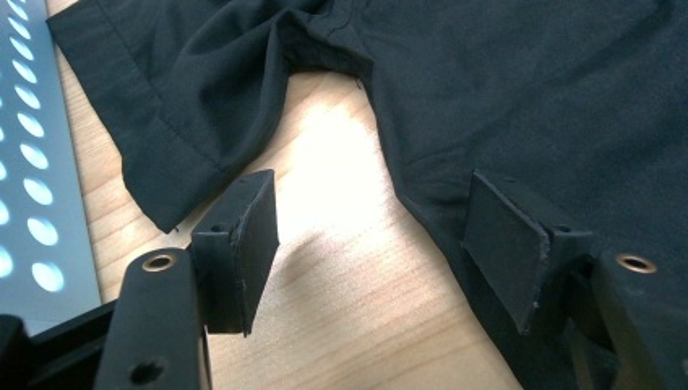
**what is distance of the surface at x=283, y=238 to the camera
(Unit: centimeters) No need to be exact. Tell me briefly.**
12 cm, roughly.

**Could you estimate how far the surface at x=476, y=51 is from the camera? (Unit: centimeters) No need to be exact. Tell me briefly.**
About 13 cm from the camera.

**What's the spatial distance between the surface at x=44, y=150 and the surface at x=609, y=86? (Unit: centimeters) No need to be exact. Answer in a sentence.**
My estimate is 20 cm.

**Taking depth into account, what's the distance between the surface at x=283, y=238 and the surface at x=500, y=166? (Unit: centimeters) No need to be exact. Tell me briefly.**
About 7 cm apart.

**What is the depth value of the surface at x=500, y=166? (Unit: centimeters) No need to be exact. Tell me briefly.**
Close to 10 cm.

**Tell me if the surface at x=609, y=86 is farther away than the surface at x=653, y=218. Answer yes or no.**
yes

